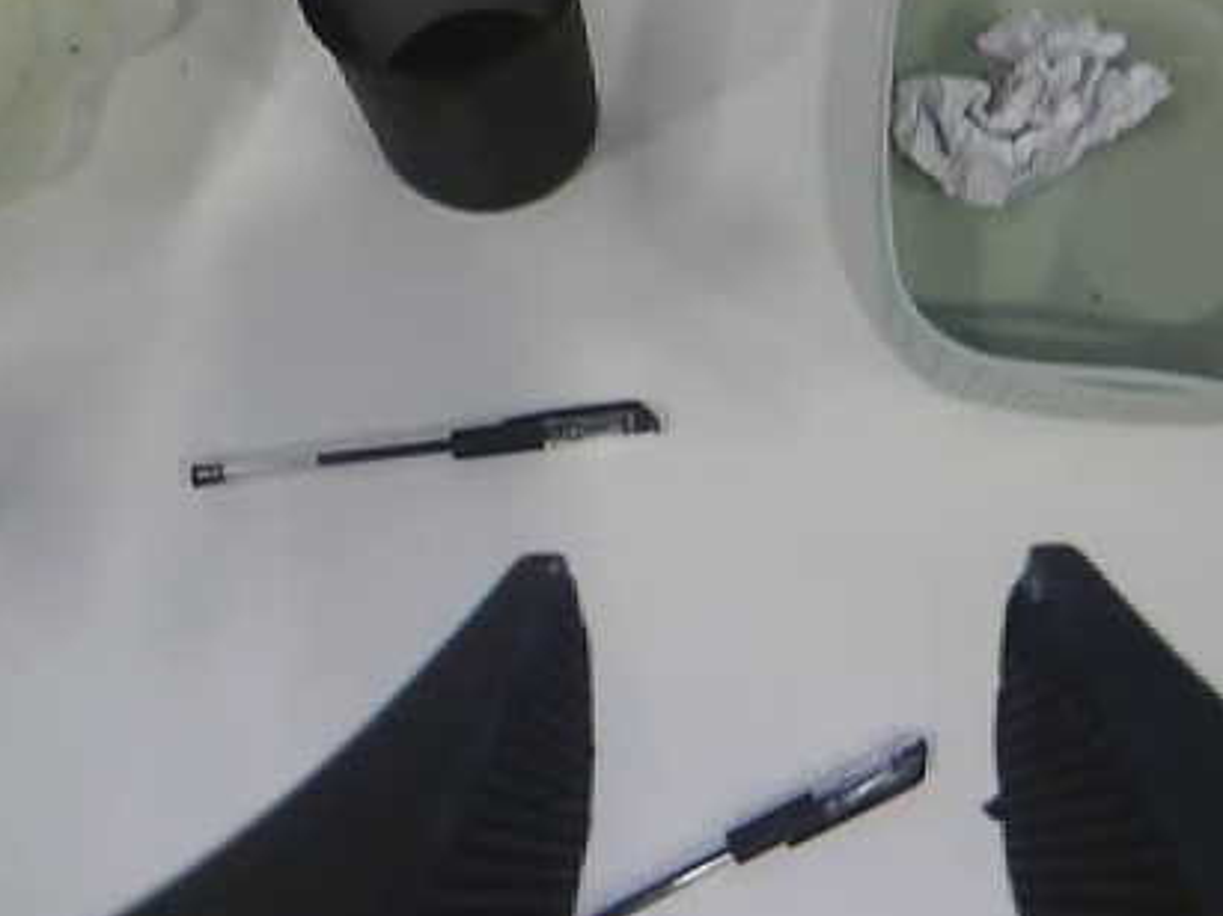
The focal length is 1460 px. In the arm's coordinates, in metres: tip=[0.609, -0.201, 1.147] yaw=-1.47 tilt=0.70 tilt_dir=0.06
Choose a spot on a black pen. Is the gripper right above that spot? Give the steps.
Black pen: pixel (614, 417)
Going straight down, the gripper lands at: (732, 661)
Offset right in the image: about -0.040 m
Offset up in the image: about 0.079 m
Image right, in the arm's axes = (cos(yaw), sin(yaw)) = (cos(-1.47), sin(-1.47)) = (0.101, -0.995)
Image up, in the arm's axes = (-sin(yaw), cos(yaw)) = (0.995, 0.101)
Move = offset right * image right + offset up * image up = -0.040 * (0.101, -0.995) + 0.079 * (0.995, 0.101) = (0.075, 0.048) m
Goal = tip + move = (0.609, -0.201) + (0.075, 0.048) = (0.684, -0.153) m
Distance to move = sqrt(0.075^2 + 0.048^2) = 0.089 m
Lined up (within 0.02 m)? 0.089 >= 0.02, so no
